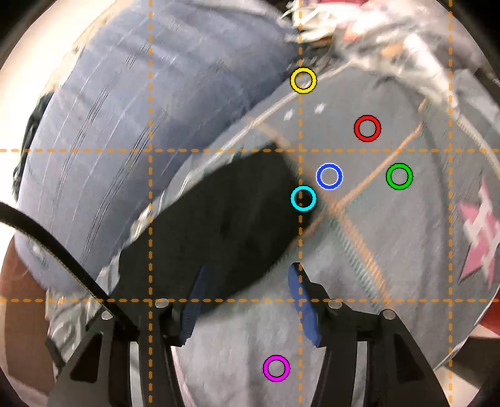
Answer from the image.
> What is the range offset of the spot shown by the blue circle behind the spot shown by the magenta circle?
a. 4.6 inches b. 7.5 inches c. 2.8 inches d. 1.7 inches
d.
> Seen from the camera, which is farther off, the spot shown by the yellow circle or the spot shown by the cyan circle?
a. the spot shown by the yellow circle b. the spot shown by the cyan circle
a.
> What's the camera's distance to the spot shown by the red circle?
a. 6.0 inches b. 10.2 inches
a.
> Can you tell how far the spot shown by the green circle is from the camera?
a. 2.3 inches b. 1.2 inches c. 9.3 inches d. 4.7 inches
d.
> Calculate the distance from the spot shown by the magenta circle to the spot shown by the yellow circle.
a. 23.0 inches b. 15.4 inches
b.
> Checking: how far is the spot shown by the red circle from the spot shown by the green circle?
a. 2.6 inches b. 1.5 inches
a.
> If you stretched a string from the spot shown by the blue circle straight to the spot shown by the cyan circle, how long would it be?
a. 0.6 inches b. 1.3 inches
b.
